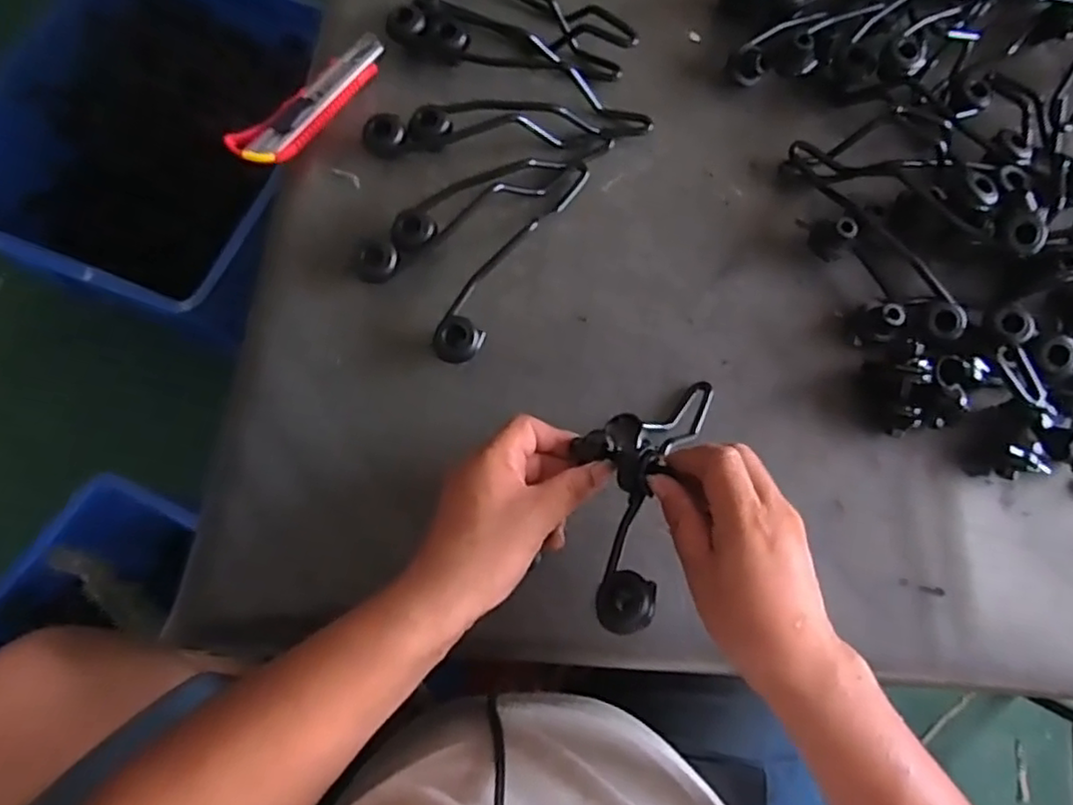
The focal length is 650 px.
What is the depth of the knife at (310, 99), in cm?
53.6
